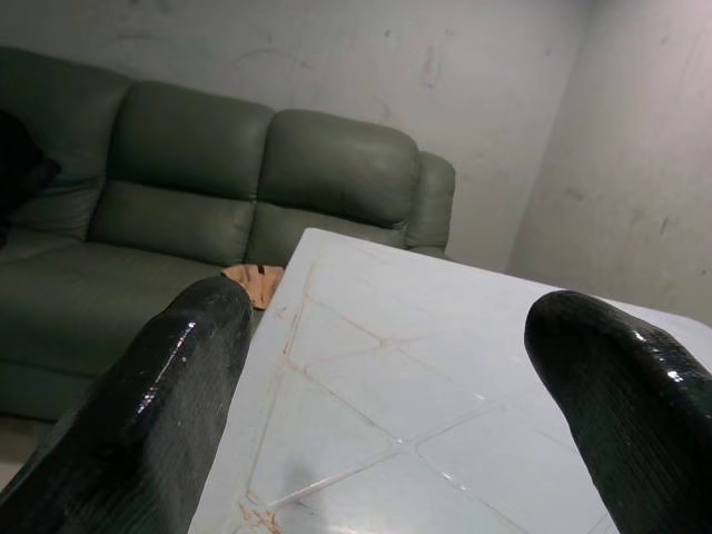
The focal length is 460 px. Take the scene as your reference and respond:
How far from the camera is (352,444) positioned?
0.308 metres

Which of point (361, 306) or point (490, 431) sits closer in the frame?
point (490, 431)

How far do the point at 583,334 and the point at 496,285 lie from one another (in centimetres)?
73.7

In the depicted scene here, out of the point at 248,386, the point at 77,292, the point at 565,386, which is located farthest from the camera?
the point at 77,292

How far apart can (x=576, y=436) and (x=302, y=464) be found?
22.8 centimetres

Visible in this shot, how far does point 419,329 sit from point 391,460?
22.9 cm

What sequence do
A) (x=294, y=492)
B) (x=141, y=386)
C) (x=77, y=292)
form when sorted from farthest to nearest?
(x=77, y=292)
(x=294, y=492)
(x=141, y=386)

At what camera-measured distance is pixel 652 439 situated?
0.215 ft

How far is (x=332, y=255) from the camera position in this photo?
73.5cm

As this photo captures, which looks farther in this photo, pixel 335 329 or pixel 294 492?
pixel 335 329

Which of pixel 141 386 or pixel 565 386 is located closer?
pixel 141 386

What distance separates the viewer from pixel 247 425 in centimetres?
30.2

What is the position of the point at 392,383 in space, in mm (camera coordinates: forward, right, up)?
(396, 27, -105)

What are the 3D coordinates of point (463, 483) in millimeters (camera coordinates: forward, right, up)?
(297, 68, -146)

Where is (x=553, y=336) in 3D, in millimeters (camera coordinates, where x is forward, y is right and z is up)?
(92, 39, -15)

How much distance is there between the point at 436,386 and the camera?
0.407 metres

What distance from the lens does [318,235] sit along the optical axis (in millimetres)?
816

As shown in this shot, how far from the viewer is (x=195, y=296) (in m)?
0.086

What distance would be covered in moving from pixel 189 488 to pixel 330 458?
237mm

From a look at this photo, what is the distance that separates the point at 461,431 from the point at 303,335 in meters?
0.172

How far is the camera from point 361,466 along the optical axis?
0.951 ft

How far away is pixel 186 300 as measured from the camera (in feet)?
0.274

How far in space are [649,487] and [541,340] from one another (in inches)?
1.34
